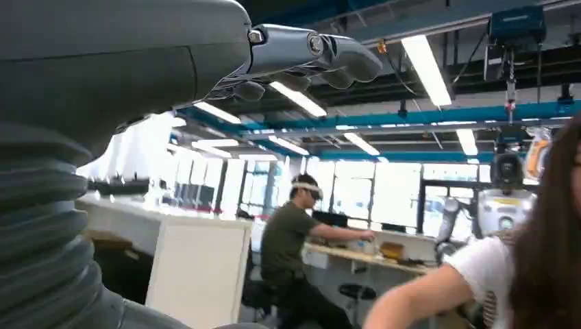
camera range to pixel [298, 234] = 1.836 meters
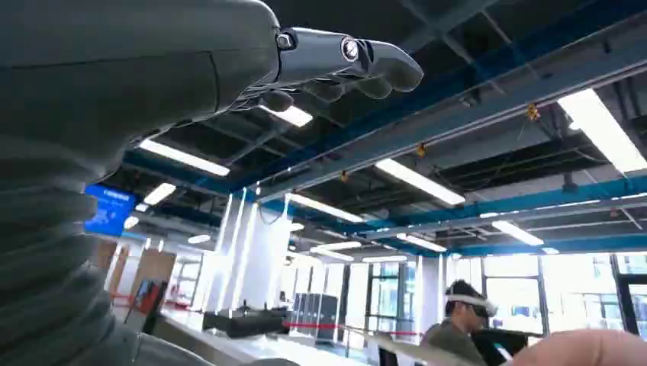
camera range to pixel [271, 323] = 0.765 meters
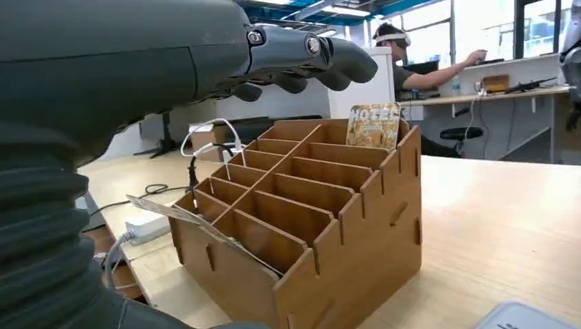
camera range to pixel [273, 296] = 0.162 meters
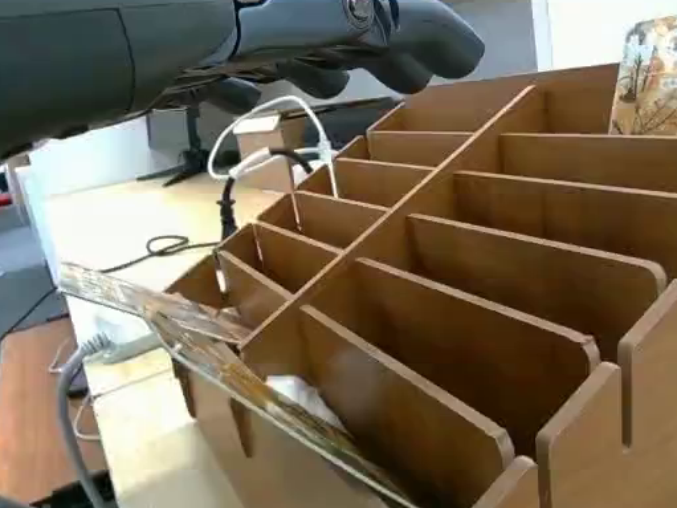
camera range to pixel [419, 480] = 0.142 meters
